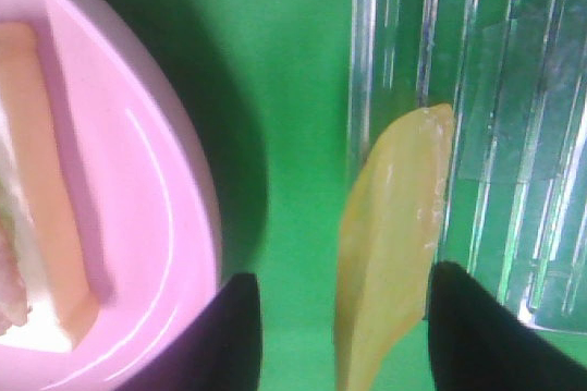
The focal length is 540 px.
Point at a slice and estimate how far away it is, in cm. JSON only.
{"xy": [25, 185], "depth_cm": 16.2}
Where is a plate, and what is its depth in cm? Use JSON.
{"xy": [136, 174], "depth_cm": 18.1}
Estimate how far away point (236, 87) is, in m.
0.169
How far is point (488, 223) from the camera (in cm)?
17.8
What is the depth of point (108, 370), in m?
0.211
